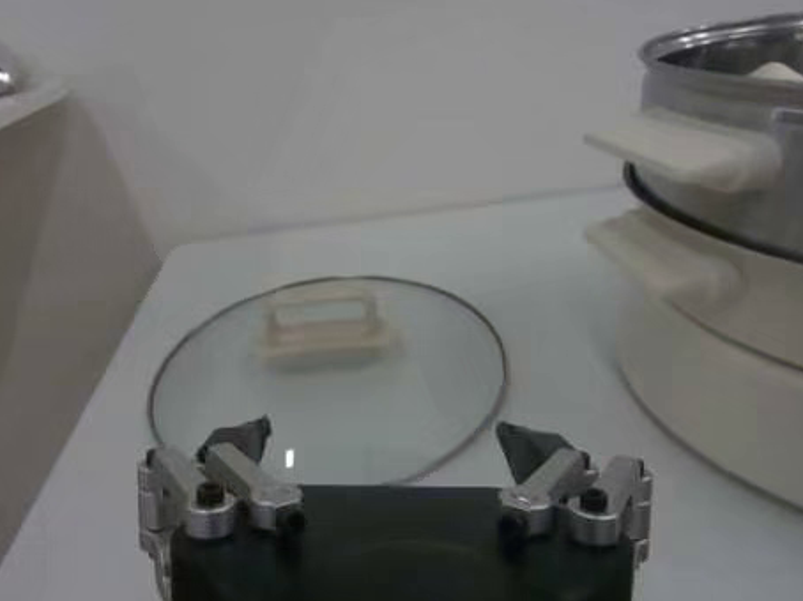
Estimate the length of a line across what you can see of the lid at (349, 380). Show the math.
Actual size ≈ 28.1 cm
Edge pixels: (154, 380), (504, 380)
Size in pixels = 504 - 154 = 350 px
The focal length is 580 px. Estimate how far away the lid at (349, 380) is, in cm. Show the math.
Distance = focal length · actual size / size in pixels = 580 · 28.1 / 350 = 46.6 cm
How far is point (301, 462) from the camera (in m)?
0.386
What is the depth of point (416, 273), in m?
0.593
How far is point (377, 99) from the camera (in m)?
0.661
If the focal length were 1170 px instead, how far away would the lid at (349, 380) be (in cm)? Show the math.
Distance = focal length · actual size / size in pixels = 1170 · 28.1 / 350 = 93.9 cm
